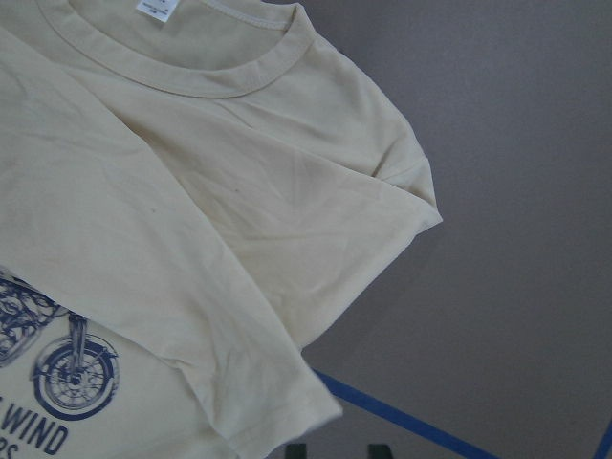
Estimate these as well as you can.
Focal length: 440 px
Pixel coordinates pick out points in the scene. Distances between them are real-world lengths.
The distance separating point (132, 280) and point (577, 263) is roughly 319 mm.
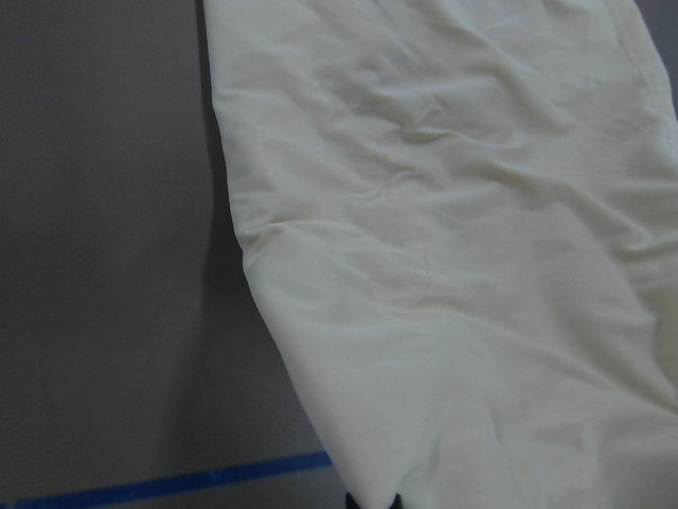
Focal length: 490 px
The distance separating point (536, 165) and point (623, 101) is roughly 93 mm.
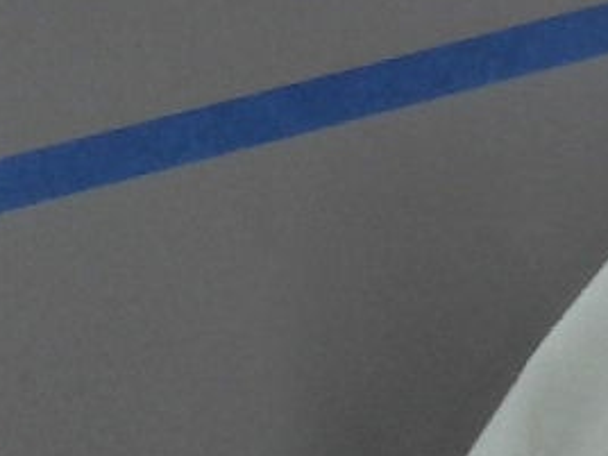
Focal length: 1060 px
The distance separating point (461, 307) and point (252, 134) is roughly 49 mm.
